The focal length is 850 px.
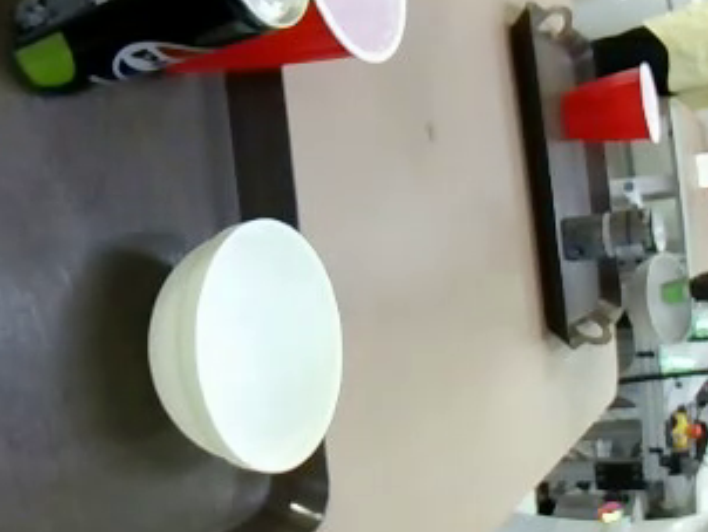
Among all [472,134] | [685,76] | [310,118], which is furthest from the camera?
[685,76]

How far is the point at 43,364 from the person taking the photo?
337 mm

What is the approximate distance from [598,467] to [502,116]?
242.6 cm

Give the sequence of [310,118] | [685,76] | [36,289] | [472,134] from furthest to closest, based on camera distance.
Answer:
[685,76] → [472,134] → [310,118] → [36,289]

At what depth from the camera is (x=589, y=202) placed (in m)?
0.998

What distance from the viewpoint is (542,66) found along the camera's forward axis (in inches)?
34.91

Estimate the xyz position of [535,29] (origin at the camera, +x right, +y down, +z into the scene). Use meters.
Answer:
(0.194, -0.255, 0.876)

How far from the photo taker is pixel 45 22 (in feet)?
1.024

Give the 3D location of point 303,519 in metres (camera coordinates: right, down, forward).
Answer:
(-0.027, 0.137, 0.447)

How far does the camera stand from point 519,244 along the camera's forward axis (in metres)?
0.843

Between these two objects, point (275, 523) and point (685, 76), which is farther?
point (685, 76)

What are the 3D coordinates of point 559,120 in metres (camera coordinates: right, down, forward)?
(0.229, -0.163, 0.925)

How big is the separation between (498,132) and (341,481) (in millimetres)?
424

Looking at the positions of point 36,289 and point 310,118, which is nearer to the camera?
point 36,289

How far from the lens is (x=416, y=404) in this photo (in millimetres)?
616

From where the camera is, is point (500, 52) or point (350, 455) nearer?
point (350, 455)

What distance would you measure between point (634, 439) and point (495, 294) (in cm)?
233.0

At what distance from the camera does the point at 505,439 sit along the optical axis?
76.4cm

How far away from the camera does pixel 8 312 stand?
32.3cm

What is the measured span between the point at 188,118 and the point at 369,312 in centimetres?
19.8

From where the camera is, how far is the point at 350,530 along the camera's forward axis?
1.705 feet

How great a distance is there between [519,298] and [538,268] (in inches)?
2.71

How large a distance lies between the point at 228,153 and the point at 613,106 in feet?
1.988
